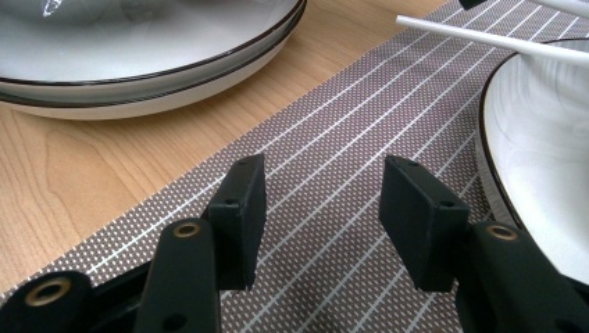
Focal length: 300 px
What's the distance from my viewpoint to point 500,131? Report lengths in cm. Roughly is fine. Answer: I'd say 13 centimeters.
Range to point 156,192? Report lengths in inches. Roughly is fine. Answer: Somewhere near 5 inches.
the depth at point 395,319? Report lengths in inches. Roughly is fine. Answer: 4 inches, roughly.
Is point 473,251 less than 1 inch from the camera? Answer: Nope
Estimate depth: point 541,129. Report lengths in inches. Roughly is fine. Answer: Around 6 inches.
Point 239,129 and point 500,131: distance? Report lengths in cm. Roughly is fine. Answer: I get 12 centimeters.
